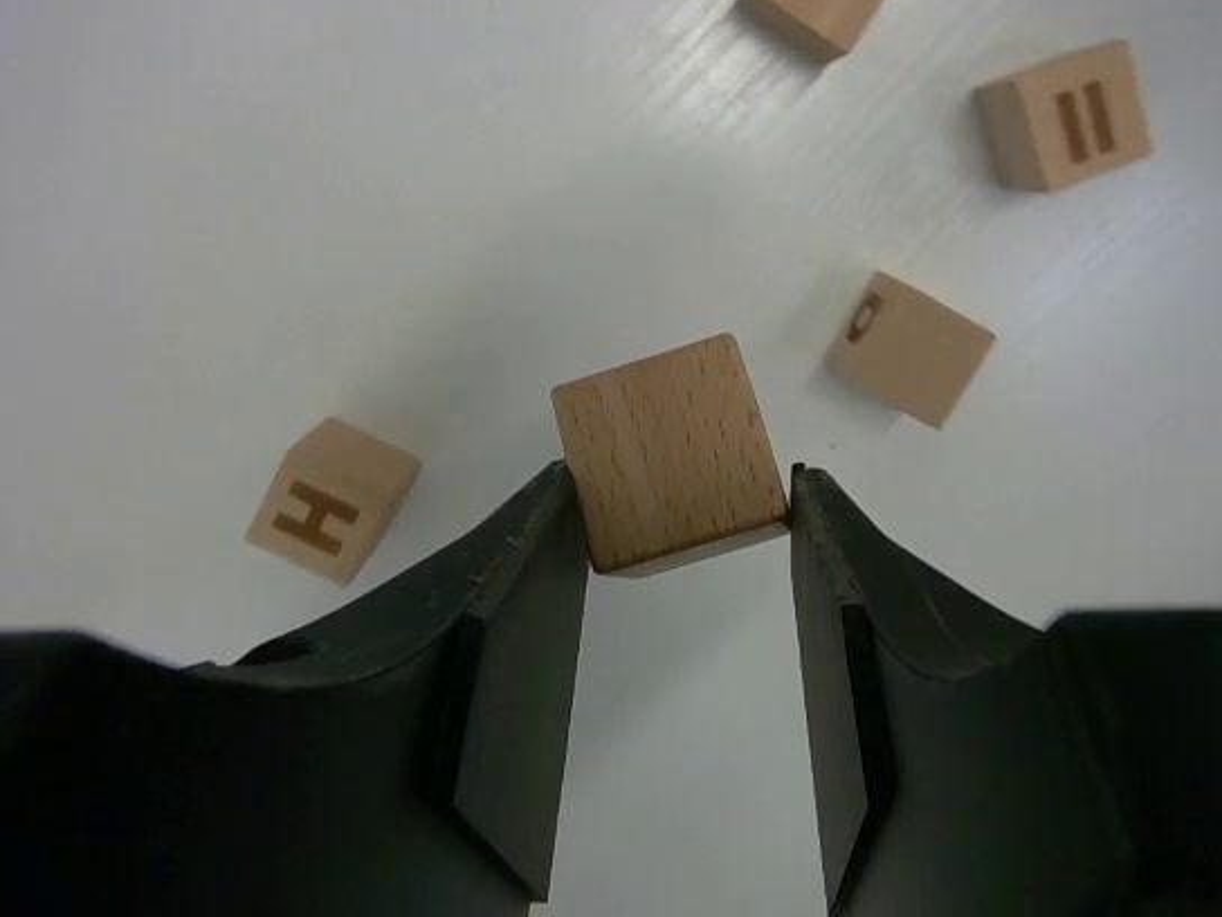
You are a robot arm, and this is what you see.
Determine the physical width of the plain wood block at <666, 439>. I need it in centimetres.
Around 2.9 centimetres, I'd say.
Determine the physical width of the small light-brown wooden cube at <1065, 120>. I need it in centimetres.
Around 3.9 centimetres, I'd say.
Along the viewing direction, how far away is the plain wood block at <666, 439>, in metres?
Somewhere near 0.131 metres.
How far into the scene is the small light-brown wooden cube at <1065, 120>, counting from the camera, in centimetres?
Depth: 21.9 centimetres.
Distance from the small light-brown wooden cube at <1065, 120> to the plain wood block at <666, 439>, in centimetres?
Straight line: 14.8 centimetres.
